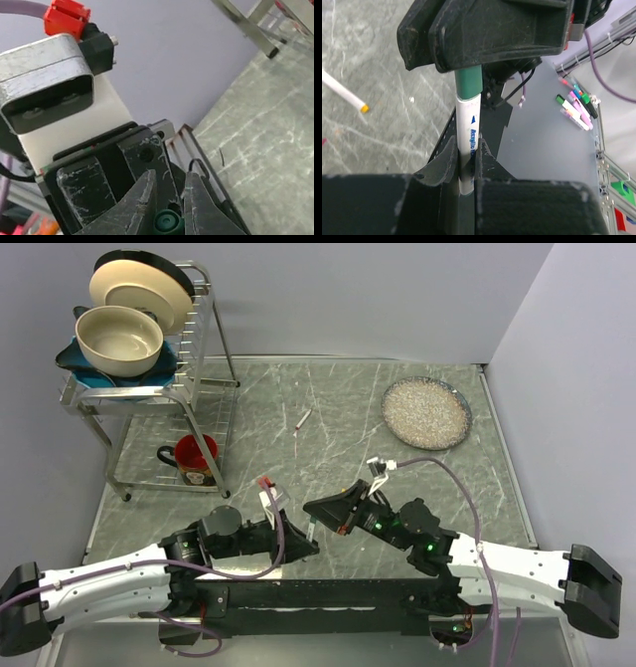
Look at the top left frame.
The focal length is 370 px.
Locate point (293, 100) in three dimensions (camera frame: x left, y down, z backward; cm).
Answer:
(-19.9, -2.6, -52.2)

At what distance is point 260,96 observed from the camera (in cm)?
60.1

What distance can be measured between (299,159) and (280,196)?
53 mm

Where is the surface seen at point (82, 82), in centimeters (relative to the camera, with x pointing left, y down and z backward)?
(3.3, -1.6, -16.7)

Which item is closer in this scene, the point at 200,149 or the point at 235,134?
the point at 235,134

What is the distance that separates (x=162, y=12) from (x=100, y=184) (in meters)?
0.548

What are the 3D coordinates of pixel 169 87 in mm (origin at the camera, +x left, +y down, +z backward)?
(-26, -58, -733)

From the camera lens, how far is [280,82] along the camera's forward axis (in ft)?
1.882

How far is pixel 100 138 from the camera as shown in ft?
0.651

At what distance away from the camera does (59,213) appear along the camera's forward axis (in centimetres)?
18.9

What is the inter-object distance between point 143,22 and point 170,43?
6.3cm

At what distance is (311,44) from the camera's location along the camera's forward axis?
19.77 inches

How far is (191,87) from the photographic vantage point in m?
0.739

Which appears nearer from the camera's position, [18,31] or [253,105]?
[253,105]

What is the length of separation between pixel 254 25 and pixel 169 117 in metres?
0.255

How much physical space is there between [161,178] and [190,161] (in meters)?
0.472

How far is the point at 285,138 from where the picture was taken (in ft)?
1.602

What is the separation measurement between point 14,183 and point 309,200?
56.1 cm

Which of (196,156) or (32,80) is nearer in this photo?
(32,80)

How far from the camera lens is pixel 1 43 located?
0.655m

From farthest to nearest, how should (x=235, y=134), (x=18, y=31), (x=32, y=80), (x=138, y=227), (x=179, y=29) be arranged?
(x=179, y=29) > (x=18, y=31) > (x=235, y=134) > (x=32, y=80) > (x=138, y=227)

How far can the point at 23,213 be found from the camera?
140.6 centimetres

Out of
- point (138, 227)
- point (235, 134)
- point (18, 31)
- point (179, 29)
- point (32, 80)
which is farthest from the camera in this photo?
point (179, 29)
